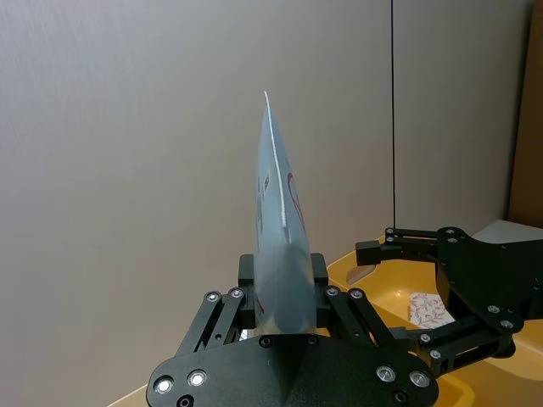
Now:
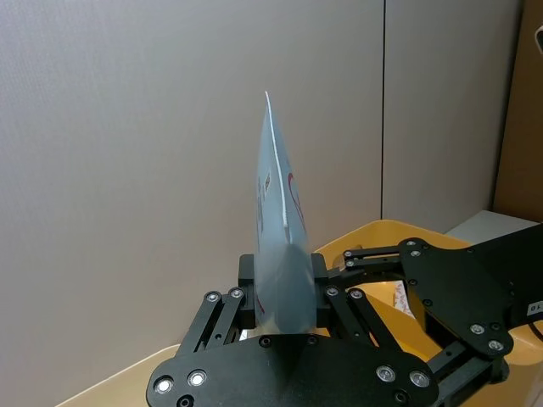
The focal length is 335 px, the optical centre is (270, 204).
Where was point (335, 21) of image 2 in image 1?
[346, 39]
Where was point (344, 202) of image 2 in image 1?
[357, 213]
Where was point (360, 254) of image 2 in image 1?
moved
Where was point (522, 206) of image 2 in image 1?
[538, 215]
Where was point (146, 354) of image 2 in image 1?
hidden
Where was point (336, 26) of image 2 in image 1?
[347, 43]
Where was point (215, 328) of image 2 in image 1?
on the gripper
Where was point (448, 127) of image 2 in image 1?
[460, 137]
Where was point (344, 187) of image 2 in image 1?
[356, 199]
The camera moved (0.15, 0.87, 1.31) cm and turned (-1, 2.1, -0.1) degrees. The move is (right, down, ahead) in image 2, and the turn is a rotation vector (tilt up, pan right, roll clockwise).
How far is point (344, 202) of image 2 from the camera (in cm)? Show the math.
Match in image 1: (357, 213)
Lens distortion: small
Without the rotation = (357, 213) rotated by (1, -2.1, 0.1) degrees = (344, 207)
Disparity in y = 207 − 202 = 5 px, too small to triangulate
Estimated depth ≈ 54.7 cm
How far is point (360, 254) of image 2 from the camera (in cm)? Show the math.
Match in image 1: it moved, so can't triangulate
Estimated depth ≈ 23.3 cm
